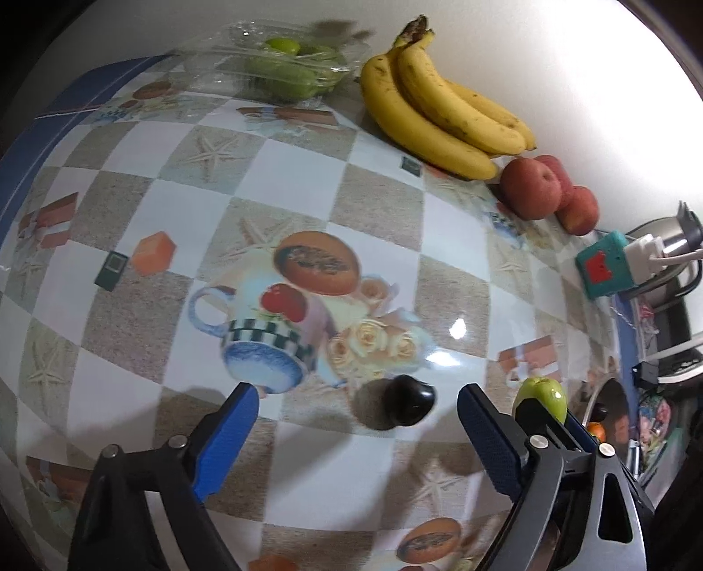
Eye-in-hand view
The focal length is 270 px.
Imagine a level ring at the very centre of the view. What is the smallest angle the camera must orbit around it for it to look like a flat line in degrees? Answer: 63°
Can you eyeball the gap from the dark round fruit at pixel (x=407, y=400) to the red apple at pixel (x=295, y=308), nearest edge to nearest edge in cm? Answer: 6 centimetres
